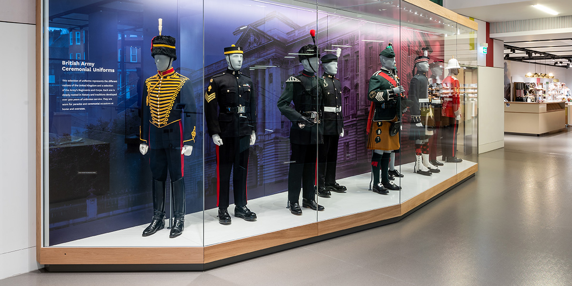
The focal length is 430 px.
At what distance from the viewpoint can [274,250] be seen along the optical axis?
140 inches

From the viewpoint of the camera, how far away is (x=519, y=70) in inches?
847

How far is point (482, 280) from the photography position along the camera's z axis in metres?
2.97

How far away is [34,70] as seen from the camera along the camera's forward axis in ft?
10.5

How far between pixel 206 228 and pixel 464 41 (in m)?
5.25

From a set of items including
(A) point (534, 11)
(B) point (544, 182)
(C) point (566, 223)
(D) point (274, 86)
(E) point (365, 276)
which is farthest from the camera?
(A) point (534, 11)

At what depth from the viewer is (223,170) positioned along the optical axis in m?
3.49

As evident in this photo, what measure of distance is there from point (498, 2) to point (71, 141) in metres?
8.24

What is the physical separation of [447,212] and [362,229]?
1.26 metres

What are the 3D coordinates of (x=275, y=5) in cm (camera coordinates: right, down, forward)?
(-9, -114, 358)

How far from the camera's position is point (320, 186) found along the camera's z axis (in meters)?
4.00

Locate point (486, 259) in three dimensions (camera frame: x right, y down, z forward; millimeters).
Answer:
(1578, 915, 3381)

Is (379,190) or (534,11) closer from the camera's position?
(379,190)

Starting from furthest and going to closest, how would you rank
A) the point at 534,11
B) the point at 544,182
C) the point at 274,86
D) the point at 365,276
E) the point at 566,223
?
1. the point at 534,11
2. the point at 544,182
3. the point at 566,223
4. the point at 274,86
5. the point at 365,276

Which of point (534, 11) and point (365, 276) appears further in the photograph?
point (534, 11)

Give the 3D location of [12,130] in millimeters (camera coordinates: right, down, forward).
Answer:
(-1996, -92, 3139)

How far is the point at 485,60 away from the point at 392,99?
23.2ft

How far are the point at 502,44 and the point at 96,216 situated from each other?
11.0m

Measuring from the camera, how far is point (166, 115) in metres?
3.32

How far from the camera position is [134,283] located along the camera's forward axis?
2951 millimetres

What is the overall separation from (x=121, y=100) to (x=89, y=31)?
56cm

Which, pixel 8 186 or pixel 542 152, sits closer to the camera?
pixel 8 186

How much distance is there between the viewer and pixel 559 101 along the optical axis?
14.7 meters
